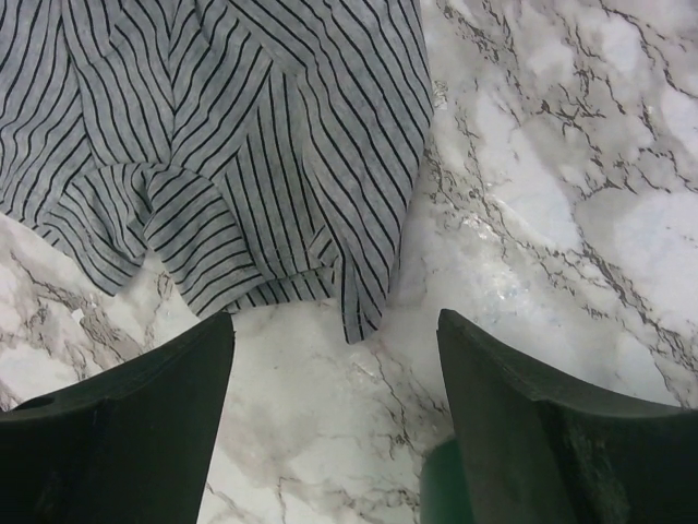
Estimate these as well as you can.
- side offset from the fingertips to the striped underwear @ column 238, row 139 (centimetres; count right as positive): -4.3
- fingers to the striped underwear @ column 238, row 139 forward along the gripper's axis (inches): 3.2
